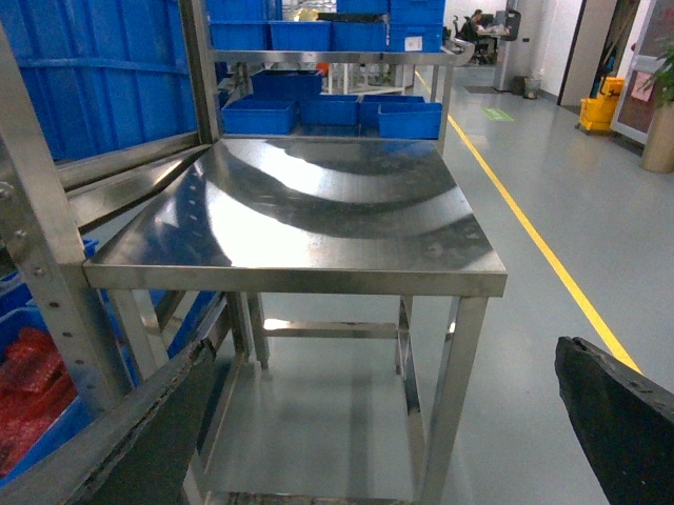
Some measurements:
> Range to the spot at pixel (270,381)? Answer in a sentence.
The distance between the lens and the spot at pixel (270,381) is 139.0 cm.
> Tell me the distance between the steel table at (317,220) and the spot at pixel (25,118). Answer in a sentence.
The direct distance between the steel table at (317,220) and the spot at pixel (25,118) works out to 37.4 cm.
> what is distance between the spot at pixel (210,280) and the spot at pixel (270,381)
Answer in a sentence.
The spot at pixel (210,280) and the spot at pixel (270,381) sit about 93.4 cm from each other.
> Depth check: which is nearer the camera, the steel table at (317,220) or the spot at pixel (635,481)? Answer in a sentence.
Of the steel table at (317,220) and the spot at pixel (635,481), the shallower in depth is the spot at pixel (635,481).
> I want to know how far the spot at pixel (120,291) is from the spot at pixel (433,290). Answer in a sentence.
The real-world distance between the spot at pixel (120,291) and the spot at pixel (433,290) is approximately 40.6 cm.
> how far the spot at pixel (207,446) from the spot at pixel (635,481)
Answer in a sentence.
The spot at pixel (207,446) and the spot at pixel (635,481) sit about 118.9 cm from each other.
